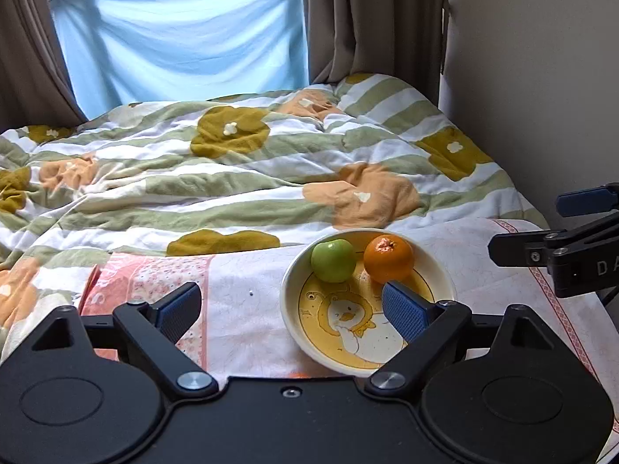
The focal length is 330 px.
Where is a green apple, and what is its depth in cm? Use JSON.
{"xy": [334, 259], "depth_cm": 37.3}
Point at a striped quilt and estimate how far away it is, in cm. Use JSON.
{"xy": [270, 169], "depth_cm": 88.7}
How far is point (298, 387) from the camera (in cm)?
6.2
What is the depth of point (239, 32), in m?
1.330
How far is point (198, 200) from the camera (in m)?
0.839
